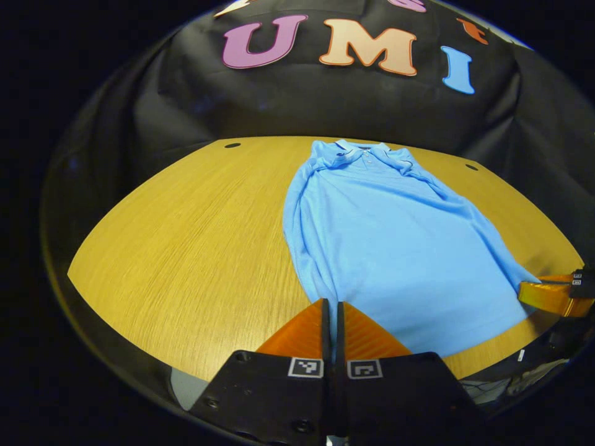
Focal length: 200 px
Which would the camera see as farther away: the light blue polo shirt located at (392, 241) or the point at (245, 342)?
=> The light blue polo shirt located at (392, 241) is farther.
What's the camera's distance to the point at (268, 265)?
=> 18.8cm or so.
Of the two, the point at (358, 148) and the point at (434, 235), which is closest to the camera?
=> The point at (434, 235) is the nearer one.
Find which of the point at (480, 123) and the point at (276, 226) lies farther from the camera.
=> The more distant is the point at (480, 123).
